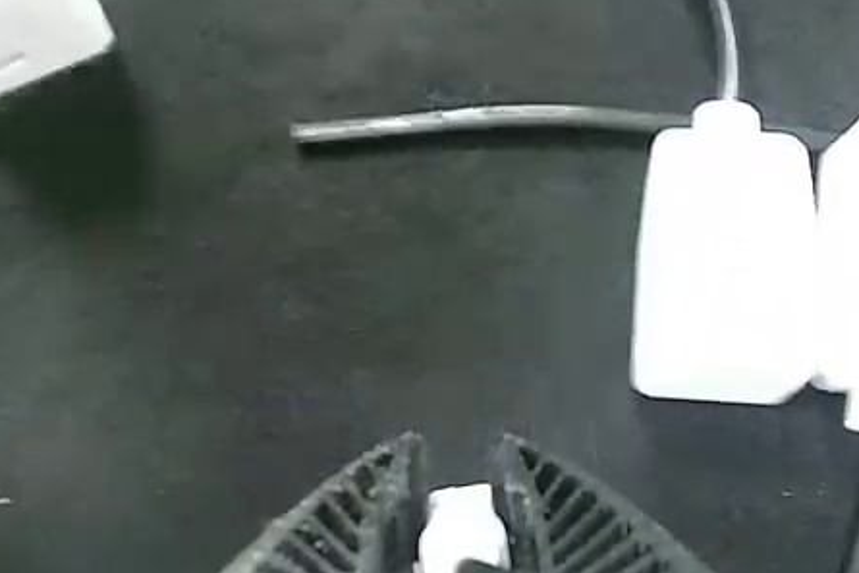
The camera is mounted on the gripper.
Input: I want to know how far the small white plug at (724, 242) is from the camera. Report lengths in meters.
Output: 0.15
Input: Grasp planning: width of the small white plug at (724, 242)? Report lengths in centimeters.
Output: 3
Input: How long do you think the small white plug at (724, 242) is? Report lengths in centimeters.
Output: 6
